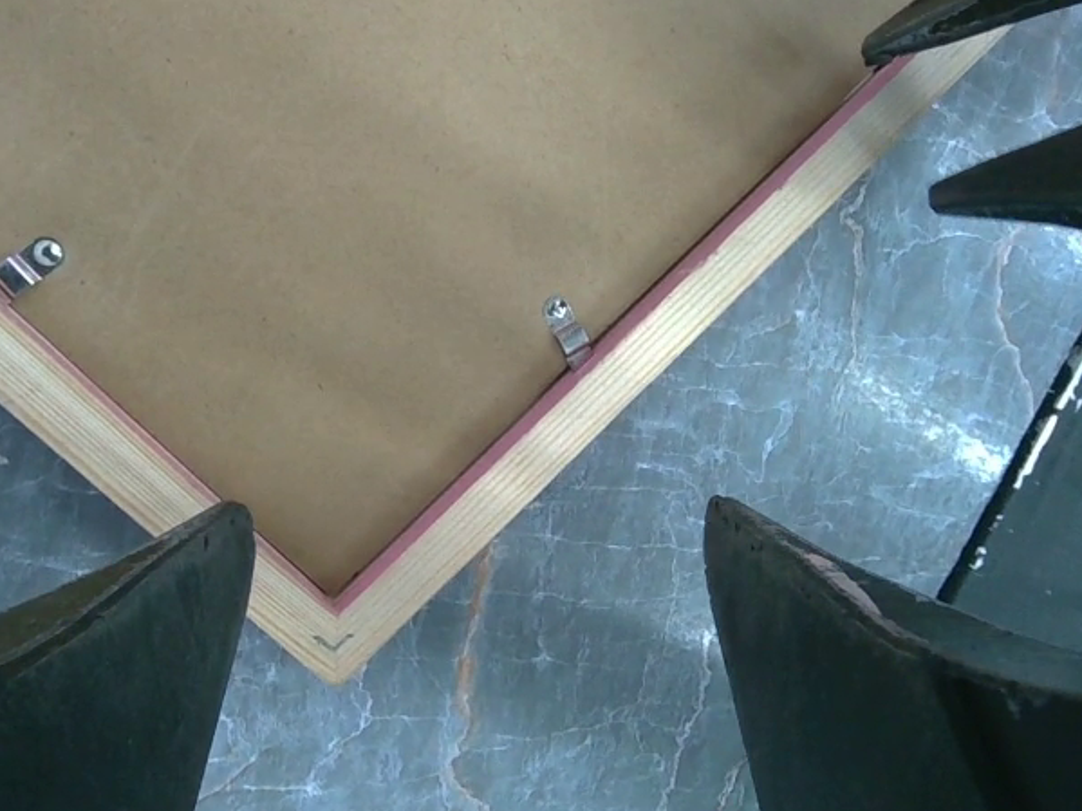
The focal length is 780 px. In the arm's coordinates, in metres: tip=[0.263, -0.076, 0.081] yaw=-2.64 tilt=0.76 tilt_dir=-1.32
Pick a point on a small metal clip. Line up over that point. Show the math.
Small metal clip: at (571, 336)
Going straight down, the gripper lands at: (421, 456)
Gap right in the image ≈ 0.042 m
Gap up in the image ≈ 0.032 m
Image right, in the arm's axes = (cos(yaw), sin(yaw)) = (cos(-2.64), sin(-2.64)) = (-0.877, -0.481)
Image up, in the arm's axes = (-sin(yaw), cos(yaw)) = (0.481, -0.877)
Move = gap right * image right + gap up * image up = 0.042 * (-0.877, -0.481) + 0.032 * (0.481, -0.877) = (-0.021, -0.048) m
Target = tip + move = (0.263, -0.076) + (-0.021, -0.048) = (0.242, -0.124) m
Distance to move = sqrt((-0.021)^2 + (-0.048)^2) = 0.052 m
Lined up before moving (within 0.02 m)? 0.052 >= 0.02, so no
